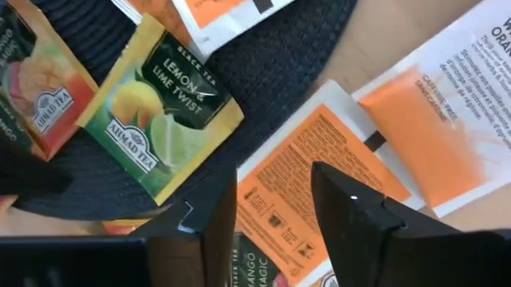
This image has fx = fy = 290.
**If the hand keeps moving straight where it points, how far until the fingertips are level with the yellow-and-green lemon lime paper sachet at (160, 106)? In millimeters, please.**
About 39 millimeters

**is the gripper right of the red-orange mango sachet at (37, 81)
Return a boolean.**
True

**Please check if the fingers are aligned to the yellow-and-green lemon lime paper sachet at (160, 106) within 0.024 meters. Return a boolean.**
False

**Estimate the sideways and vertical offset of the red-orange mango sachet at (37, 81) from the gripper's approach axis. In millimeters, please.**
132 millimeters left, then 25 millimeters up

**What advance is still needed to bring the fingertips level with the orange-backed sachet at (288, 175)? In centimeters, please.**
About 2.1 centimeters

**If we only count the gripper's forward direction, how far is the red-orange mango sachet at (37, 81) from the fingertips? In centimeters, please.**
About 6.2 centimeters

